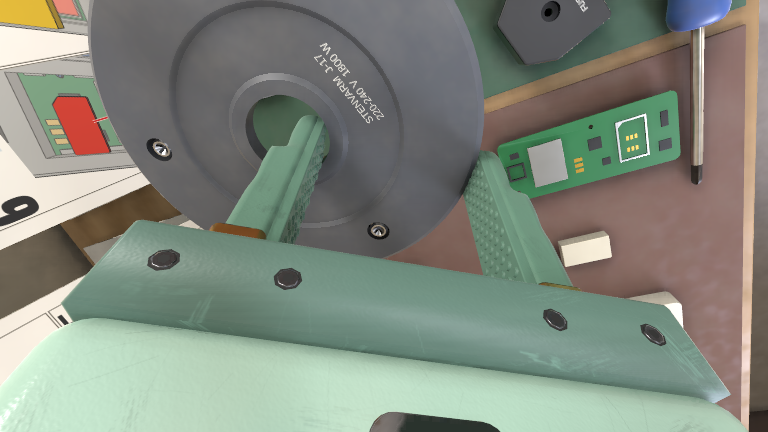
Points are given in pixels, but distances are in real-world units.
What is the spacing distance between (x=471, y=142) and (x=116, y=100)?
0.143 metres

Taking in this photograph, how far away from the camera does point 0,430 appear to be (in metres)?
0.037

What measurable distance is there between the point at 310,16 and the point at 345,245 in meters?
0.102

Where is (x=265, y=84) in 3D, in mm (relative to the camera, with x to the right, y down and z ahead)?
(-44, -49, 129)

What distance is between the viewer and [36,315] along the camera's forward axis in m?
0.208

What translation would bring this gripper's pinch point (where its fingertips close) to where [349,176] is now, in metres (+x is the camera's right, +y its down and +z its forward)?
(-0.021, 0.010, 0.001)

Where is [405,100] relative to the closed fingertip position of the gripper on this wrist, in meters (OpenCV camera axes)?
(0.002, -0.016, -0.023)

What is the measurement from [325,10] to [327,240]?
10.1 centimetres

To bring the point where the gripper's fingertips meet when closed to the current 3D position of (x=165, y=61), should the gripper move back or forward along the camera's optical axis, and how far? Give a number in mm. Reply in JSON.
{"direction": "back", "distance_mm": 23}

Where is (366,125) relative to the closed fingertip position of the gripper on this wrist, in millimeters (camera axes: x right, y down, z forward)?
(-13, -9, -14)

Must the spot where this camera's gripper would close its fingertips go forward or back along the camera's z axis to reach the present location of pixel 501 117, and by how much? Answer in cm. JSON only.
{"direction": "forward", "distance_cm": 9.2}

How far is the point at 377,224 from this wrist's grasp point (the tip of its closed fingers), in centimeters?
3.6

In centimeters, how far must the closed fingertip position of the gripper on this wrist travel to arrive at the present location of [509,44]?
11.9

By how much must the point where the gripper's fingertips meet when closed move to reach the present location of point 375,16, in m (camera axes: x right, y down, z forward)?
(-0.009, -0.038, -0.039)

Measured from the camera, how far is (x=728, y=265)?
0.263m

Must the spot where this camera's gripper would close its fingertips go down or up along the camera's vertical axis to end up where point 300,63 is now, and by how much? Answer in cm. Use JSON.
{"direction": "up", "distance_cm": 2.8}

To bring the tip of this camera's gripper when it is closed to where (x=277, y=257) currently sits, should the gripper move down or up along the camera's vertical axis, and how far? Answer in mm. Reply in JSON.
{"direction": "down", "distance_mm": 35}

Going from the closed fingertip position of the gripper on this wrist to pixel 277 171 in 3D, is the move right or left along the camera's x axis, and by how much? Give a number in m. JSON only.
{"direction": "left", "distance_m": 0.039}

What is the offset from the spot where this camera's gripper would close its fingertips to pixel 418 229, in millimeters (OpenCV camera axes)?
(10, 34, 14)

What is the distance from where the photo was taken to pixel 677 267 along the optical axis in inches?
10.63
